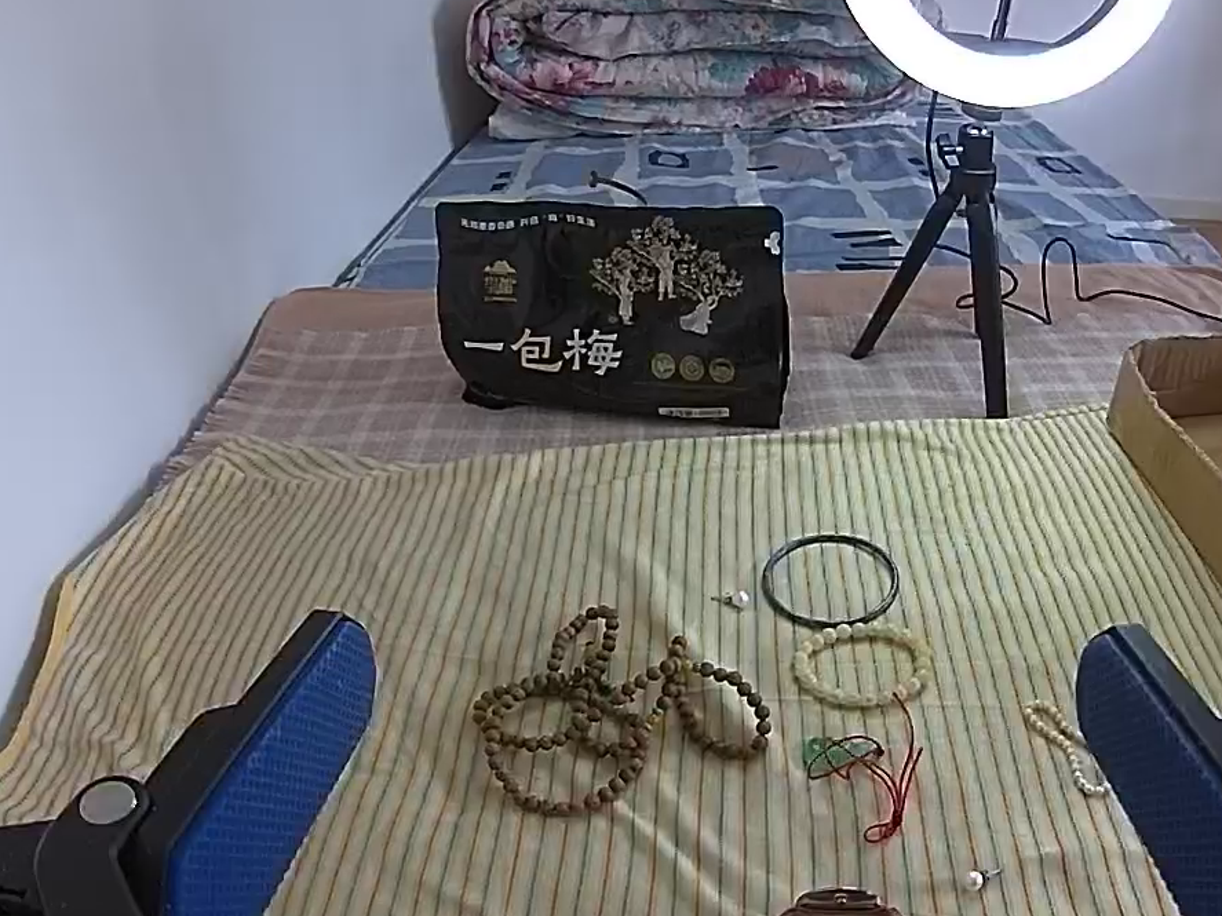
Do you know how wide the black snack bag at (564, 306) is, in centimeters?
I'd say 13.8 centimeters.
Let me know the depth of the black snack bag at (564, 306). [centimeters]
It's 55.4 centimeters away.
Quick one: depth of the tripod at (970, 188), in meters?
Looks like 0.547 meters.
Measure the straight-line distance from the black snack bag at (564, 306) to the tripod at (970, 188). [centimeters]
Close to 28.4 centimeters.
